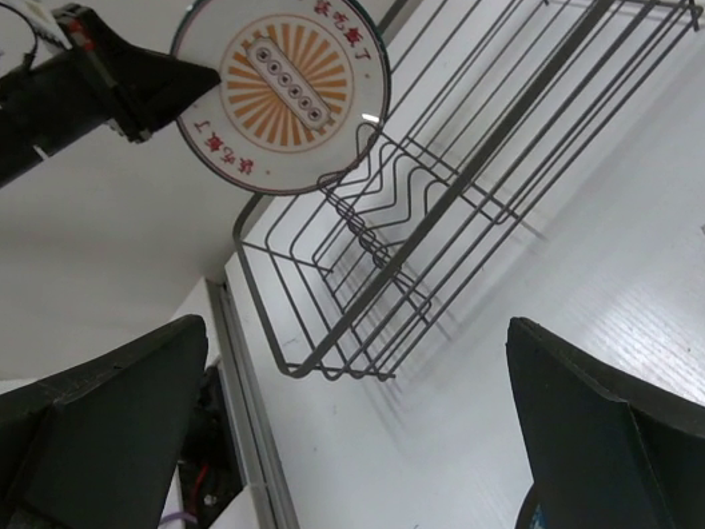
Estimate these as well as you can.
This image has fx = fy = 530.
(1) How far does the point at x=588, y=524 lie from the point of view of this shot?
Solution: about 3.5 in
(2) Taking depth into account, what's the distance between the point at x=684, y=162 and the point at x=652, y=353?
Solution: about 5.3 in
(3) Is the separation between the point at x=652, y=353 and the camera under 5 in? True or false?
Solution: false
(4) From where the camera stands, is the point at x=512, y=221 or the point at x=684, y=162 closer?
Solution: the point at x=684, y=162
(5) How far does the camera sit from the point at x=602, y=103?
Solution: about 16.0 in
